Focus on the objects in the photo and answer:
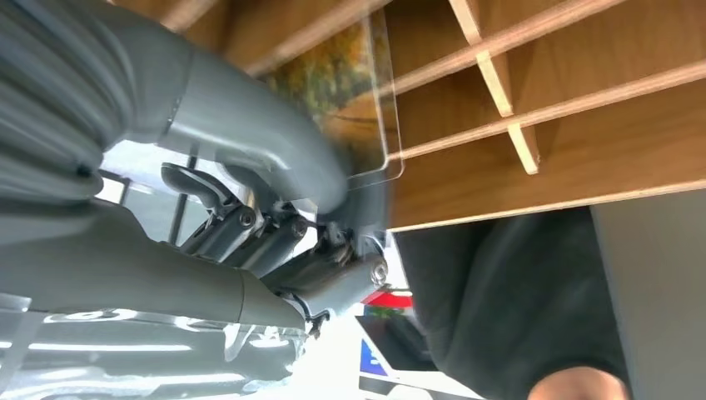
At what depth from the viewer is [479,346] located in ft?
2.019

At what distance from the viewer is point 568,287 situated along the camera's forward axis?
58.9cm

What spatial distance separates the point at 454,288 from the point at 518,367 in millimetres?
160

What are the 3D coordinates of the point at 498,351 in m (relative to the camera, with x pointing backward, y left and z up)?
(-0.605, -0.249, -0.249)

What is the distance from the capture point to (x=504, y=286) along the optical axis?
617mm

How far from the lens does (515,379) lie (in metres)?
0.591

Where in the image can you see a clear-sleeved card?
[350, 92]

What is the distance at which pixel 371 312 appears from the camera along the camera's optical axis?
4.080 feet

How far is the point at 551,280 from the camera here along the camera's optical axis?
0.598 m

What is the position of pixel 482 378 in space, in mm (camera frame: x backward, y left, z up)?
(-610, -224, -298)

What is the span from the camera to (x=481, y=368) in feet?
2.005

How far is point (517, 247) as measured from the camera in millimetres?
620
